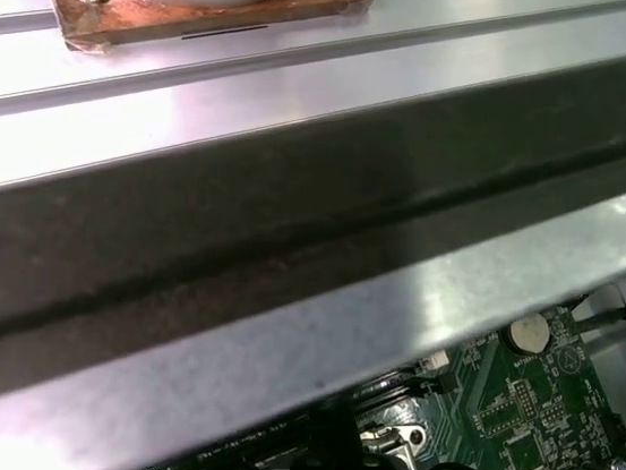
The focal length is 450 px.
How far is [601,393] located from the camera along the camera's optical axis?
8.08 inches

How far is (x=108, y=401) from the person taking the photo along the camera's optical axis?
2.6 centimetres

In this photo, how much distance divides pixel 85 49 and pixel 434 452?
0.23 metres

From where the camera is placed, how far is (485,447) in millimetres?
185

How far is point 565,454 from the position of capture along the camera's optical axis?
0.633 feet

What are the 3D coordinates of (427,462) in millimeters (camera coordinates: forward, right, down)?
(177, 46, 92)

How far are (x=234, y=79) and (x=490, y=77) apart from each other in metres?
0.14

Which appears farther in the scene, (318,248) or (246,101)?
(246,101)

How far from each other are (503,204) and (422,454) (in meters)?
0.17

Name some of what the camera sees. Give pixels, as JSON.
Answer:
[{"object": "case wall", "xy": [284, 204]}]

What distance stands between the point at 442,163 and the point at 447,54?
0.838 feet

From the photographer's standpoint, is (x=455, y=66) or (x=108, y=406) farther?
(x=455, y=66)

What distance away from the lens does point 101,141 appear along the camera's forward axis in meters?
0.20

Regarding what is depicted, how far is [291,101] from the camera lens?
0.751 feet

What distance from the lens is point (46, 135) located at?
0.20 metres

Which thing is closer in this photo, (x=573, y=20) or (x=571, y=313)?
(x=571, y=313)

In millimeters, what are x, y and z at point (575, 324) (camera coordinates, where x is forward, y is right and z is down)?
(211, 124, 42)

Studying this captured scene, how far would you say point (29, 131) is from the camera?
0.639ft
